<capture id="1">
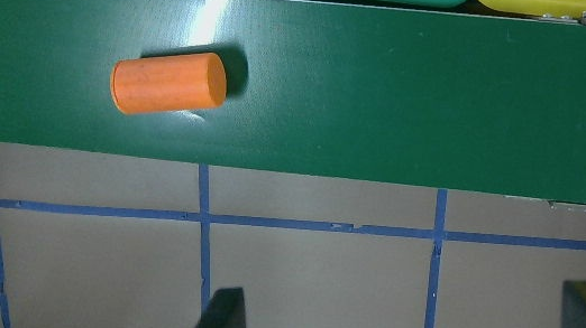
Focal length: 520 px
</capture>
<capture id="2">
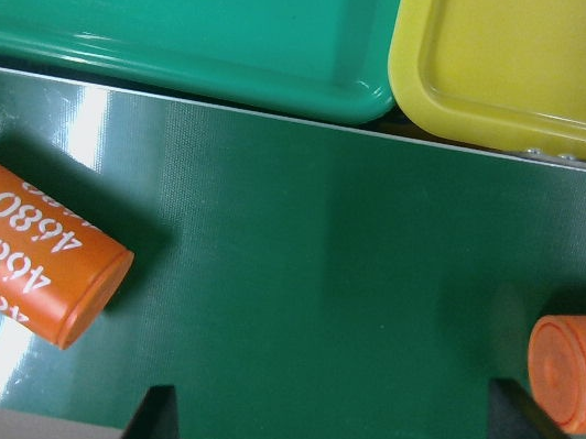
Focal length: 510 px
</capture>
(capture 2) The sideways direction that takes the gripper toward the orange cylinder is left.
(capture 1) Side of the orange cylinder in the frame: left.
